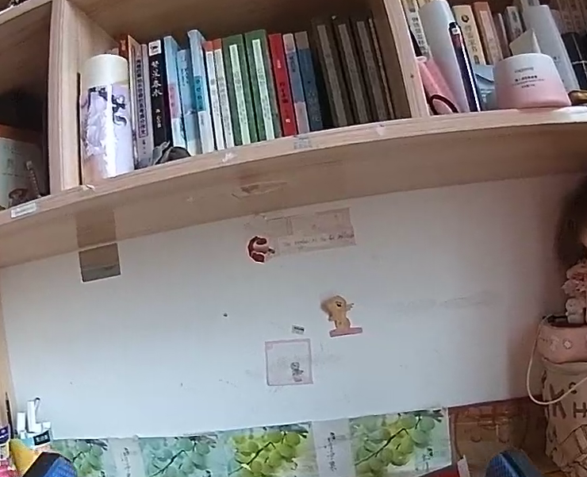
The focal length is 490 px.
**What's nearer the camera in this picture, the surface at (243, 310) or the surface at (572, 353)?**
The surface at (572, 353).

**For my depth test, please say which of the surface at (93, 16) and the surface at (476, 329) is the farther object.**
The surface at (476, 329).

**Under 180 centimetres from the camera, the surface at (294, 416)?**
Yes.

**How far does the surface at (248, 17) lie from the point of view of this shot?**
69.0 centimetres.

**Where along the depth axis is the surface at (369, 343), counting from the camera?**
72.4 centimetres.

